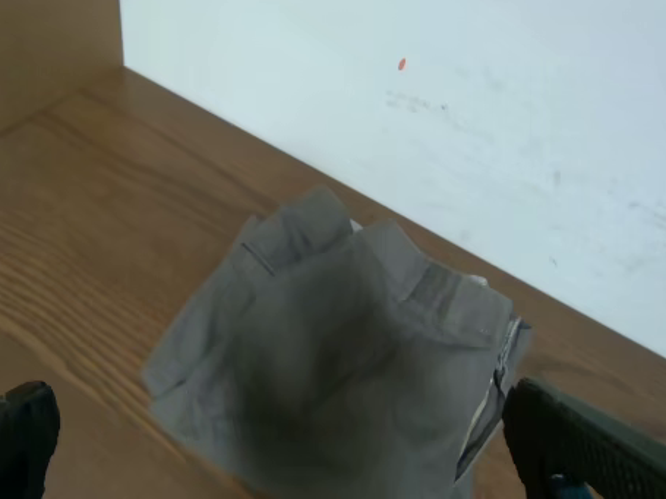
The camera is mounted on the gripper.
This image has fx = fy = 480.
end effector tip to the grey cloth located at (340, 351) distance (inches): 11.8
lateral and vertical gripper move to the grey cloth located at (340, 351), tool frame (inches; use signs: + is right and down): (1.8, 7.2)
